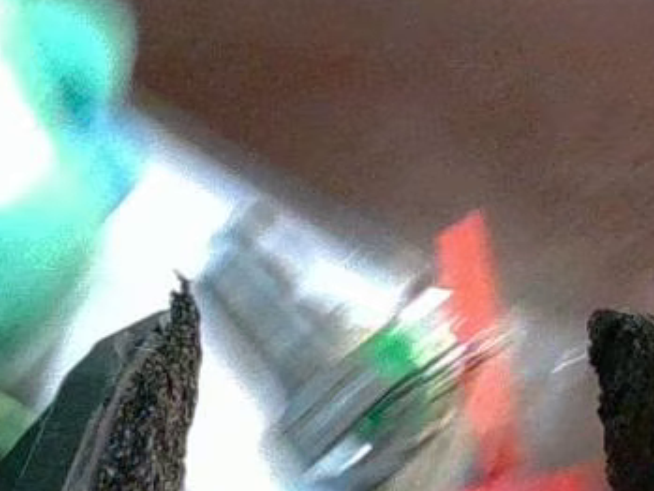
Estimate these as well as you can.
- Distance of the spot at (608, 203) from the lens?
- Around 6.4in
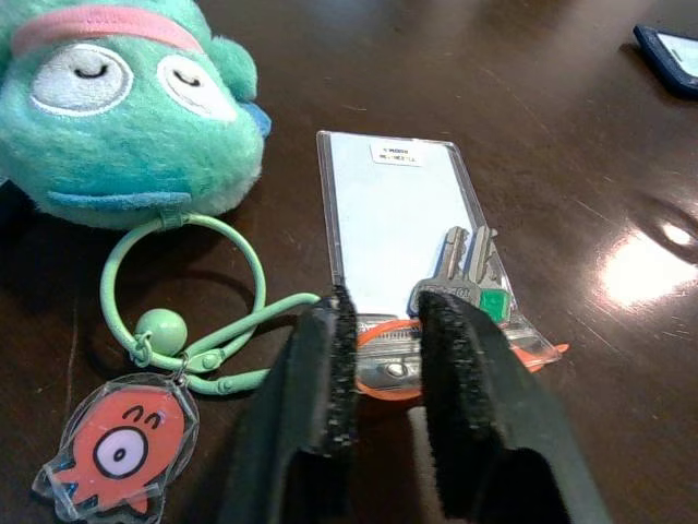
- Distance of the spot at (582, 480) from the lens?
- Around 2.4in
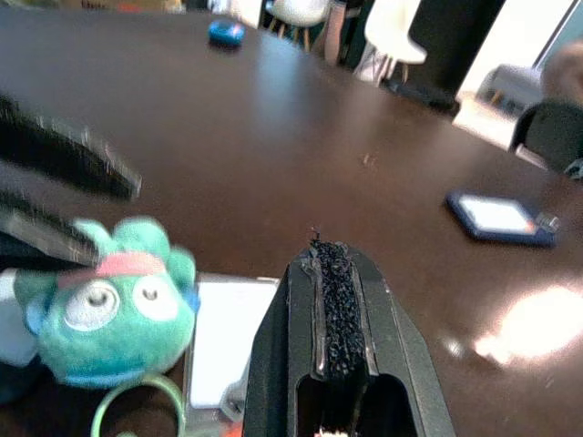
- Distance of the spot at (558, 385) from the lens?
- Around 9.1in
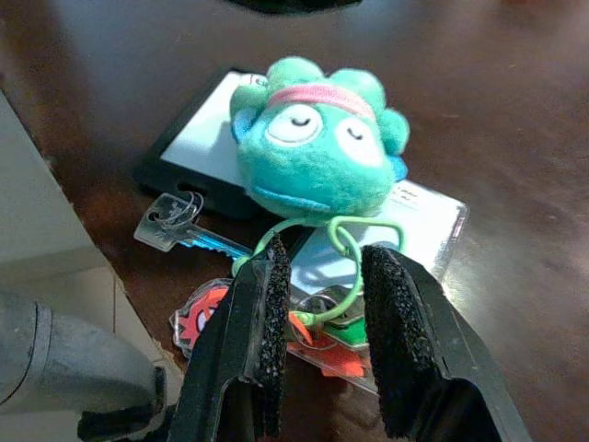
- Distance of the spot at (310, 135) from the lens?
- Around 5.7in
